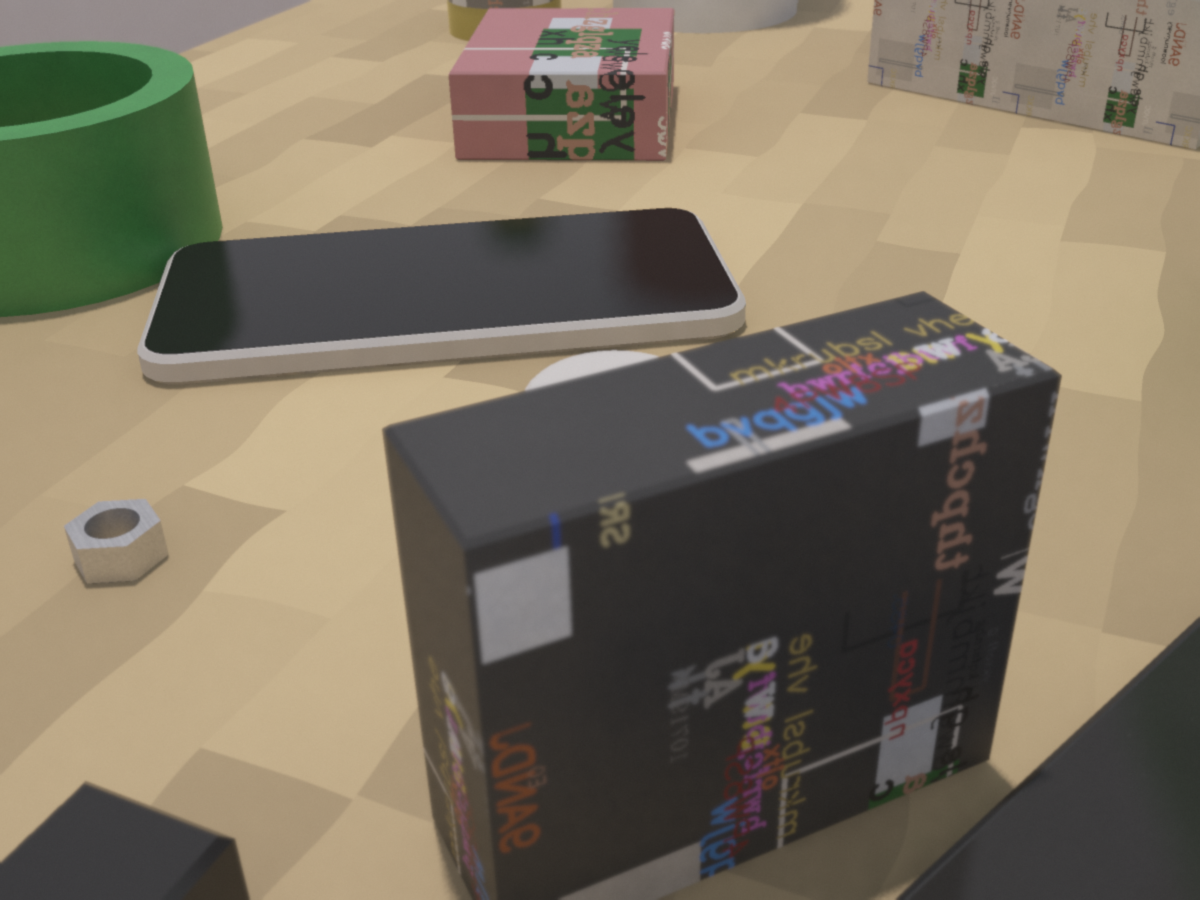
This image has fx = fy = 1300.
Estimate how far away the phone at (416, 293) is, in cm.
33.8
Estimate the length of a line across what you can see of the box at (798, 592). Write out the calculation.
Real span ≈ 8.8 cm
Endpoints: (416, 688), (1031, 534)
Apparent span = √((1031 − 416)² + (688 − 534)²) = 634 px
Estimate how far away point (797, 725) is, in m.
0.179
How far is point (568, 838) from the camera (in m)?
0.169
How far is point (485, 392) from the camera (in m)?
0.310
